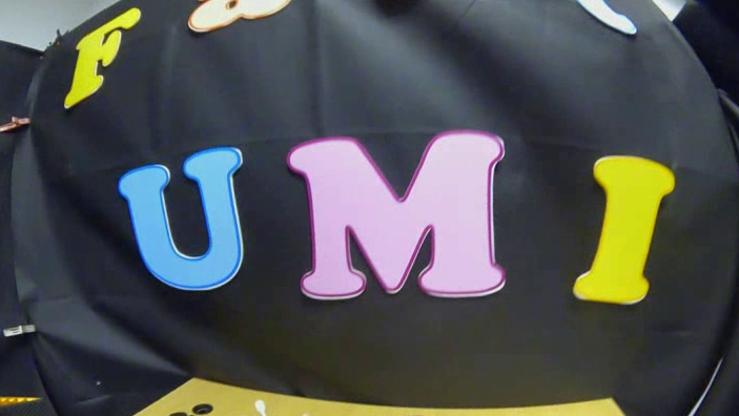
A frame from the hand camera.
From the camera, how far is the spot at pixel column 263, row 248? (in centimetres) ~66.4 centimetres
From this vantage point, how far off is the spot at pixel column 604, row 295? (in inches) ~21.3 inches
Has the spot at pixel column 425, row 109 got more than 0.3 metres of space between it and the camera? Yes
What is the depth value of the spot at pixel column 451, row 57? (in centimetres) ~56.5 centimetres
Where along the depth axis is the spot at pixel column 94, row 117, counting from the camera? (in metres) ~0.712 metres
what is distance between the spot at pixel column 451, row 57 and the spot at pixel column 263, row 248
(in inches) ~22.5 inches
